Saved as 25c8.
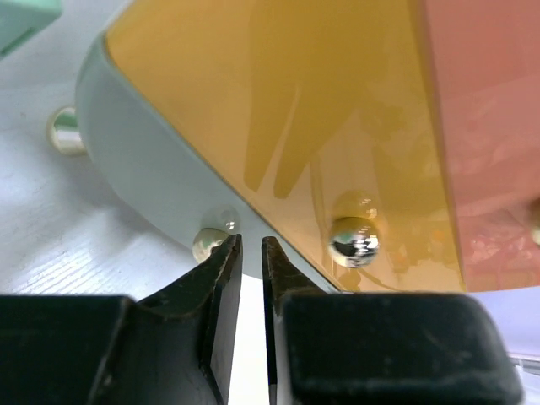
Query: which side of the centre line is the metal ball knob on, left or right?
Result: right
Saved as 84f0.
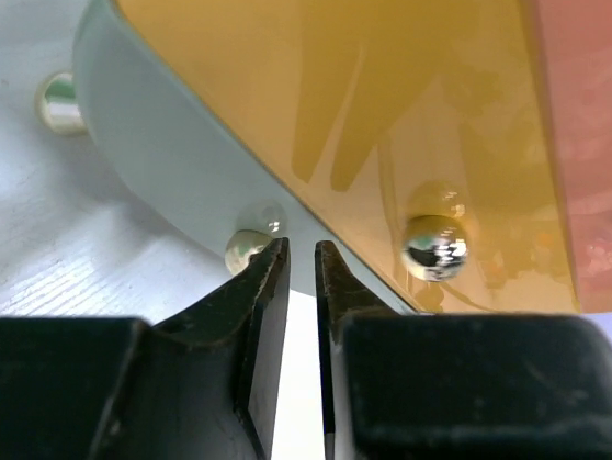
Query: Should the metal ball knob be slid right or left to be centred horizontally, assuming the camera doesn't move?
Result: left
